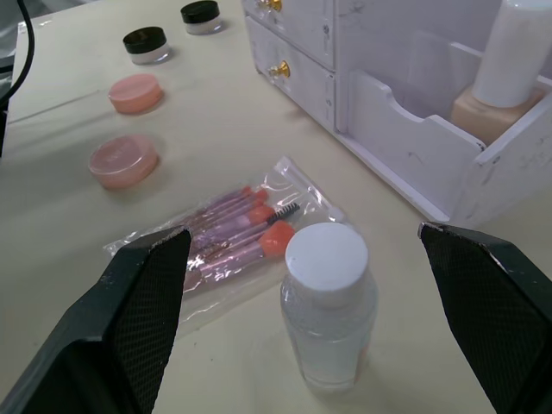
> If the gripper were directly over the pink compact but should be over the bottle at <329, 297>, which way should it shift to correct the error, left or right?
right
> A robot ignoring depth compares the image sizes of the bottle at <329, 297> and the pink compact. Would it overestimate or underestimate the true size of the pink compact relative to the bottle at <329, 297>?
underestimate
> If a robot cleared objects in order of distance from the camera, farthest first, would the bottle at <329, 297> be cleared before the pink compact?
no
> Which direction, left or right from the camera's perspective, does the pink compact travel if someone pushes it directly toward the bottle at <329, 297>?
right
